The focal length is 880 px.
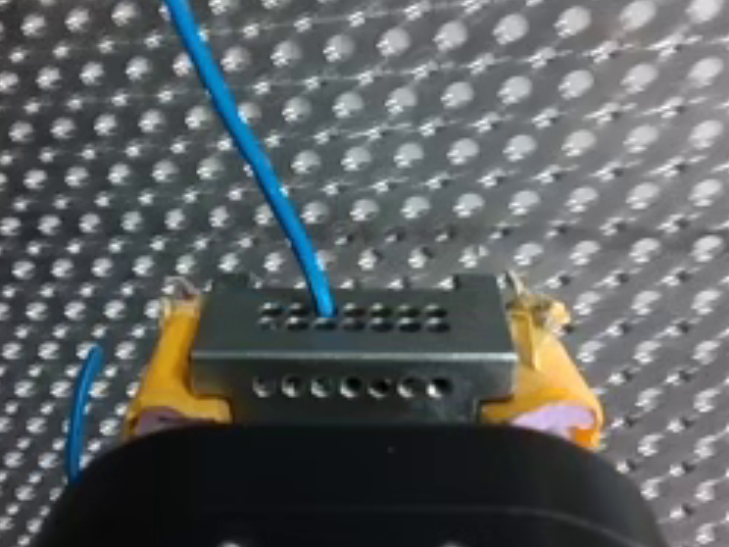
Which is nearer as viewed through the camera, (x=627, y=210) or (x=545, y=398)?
(x=545, y=398)

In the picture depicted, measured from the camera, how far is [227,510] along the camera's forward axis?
0.256 ft

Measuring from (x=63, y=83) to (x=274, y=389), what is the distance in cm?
27.0

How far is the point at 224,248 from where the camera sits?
1.172 feet

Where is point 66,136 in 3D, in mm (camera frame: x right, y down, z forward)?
(-120, -55, 356)

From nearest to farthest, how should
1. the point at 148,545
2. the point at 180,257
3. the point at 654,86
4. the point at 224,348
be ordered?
the point at 148,545 → the point at 224,348 → the point at 654,86 → the point at 180,257

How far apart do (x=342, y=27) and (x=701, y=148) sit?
0.128 metres

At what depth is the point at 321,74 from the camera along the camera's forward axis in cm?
32.0

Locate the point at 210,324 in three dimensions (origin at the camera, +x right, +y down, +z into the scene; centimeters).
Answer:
(-2.1, 0.7, 12.1)

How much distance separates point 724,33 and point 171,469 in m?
0.256

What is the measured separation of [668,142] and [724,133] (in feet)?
0.057

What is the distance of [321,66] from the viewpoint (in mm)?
319

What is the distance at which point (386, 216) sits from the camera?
0.334 m

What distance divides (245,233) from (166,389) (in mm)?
237

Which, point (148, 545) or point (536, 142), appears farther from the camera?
point (536, 142)

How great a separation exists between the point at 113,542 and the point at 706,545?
33.2 cm

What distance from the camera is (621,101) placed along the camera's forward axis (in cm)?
29.8

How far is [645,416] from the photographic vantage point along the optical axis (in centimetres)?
33.8

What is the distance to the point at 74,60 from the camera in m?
0.343

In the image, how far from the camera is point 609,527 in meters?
0.078

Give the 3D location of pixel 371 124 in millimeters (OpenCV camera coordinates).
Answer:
(3, -54, 322)

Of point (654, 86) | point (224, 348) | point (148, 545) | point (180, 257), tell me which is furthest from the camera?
point (180, 257)

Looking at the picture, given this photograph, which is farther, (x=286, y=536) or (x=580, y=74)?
(x=580, y=74)
